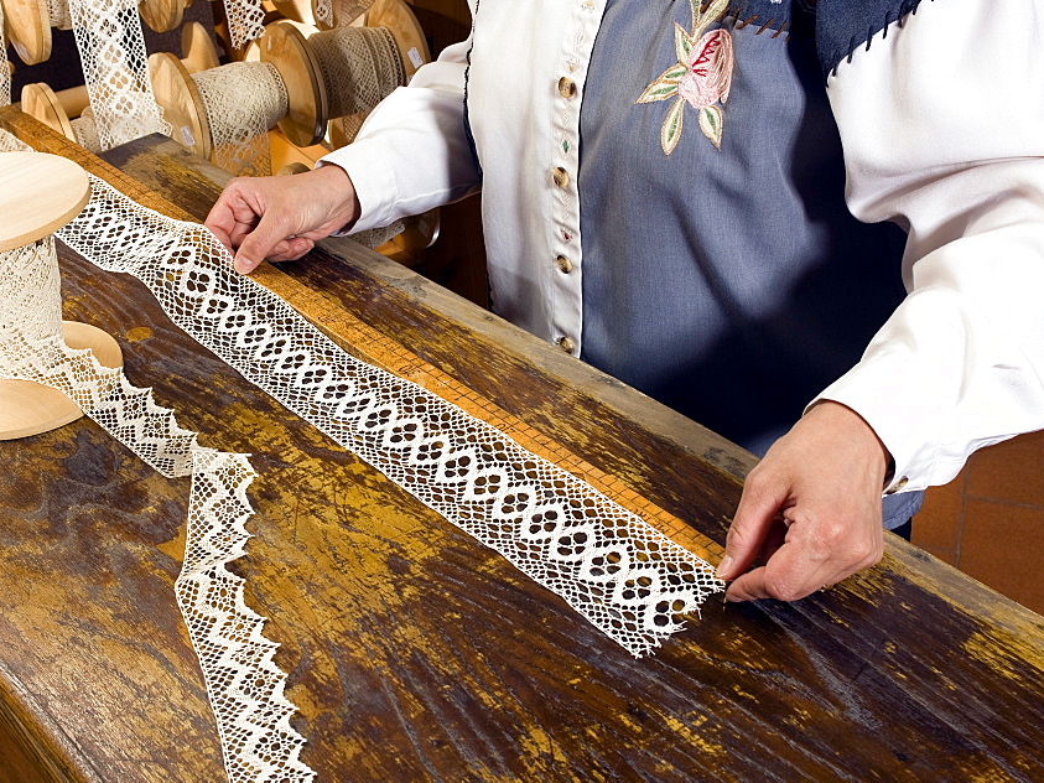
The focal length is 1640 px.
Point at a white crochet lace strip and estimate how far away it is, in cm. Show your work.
Position in the image: (405, 430)
Edge pixels: (83, 212), (682, 613)
Size in the image = √((682 − 83)² + (613 − 212)²) = 721 px
Actual size ≈ 49.8 cm
Distance from the camera = focal length × actual size ÷ size in the image = 1640 × 49.8 ÷ 721 = 113.3 cm
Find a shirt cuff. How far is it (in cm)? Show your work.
Position in the image: (367, 183)
Edge pixels: (354, 143), (380, 227)
Size in the image = √((380 − 354)² + (227 − 143)²) = 88 px
Actual size ≈ 7.4 cm
Distance from the camera = focal length × actual size ÷ size in the image = 1640 × 7.4 ÷ 88 = 137.9 cm
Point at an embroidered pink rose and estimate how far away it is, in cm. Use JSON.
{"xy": [697, 69], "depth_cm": 113.9}
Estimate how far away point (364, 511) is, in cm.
108.1
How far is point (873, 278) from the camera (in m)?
1.189
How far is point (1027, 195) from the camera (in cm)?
101.0
